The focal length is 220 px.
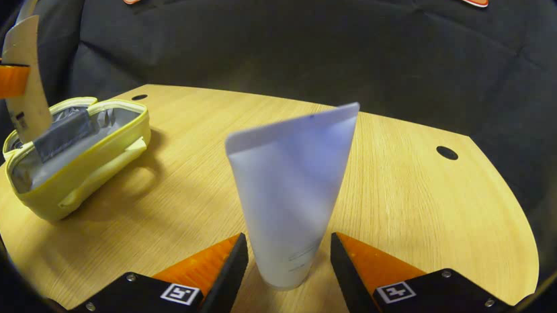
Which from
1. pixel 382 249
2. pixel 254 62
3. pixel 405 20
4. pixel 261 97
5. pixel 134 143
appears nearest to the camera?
pixel 382 249

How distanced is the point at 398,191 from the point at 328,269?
0.174 metres

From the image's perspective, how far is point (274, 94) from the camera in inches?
21.27

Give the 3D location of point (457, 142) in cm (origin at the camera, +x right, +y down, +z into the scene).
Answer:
(43.0, -3.1, 39.0)

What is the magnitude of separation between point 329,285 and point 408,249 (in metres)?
0.107

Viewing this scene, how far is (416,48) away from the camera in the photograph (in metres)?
0.324

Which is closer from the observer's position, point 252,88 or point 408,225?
point 408,225

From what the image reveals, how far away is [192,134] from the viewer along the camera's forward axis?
385 millimetres

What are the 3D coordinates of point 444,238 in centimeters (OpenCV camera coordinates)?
(20.8, 12.3, 19.5)

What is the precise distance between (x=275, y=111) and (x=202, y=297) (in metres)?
0.449

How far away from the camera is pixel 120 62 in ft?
1.899

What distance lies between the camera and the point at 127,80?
64.0cm

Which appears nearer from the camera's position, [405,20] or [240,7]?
[405,20]

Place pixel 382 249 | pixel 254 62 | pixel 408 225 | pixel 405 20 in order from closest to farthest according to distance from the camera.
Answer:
1. pixel 382 249
2. pixel 408 225
3. pixel 405 20
4. pixel 254 62

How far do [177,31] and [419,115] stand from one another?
686mm

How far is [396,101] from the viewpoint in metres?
0.439

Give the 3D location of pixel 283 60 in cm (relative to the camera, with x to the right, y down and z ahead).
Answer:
(1.0, -25.0, 45.6)

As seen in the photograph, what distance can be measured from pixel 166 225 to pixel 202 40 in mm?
502

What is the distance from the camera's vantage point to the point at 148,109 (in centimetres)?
47.2

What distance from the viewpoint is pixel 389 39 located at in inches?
13.15

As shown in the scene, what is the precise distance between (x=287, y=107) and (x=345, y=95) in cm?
14.3

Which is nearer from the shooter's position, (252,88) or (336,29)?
(336,29)

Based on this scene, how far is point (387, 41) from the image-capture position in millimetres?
339
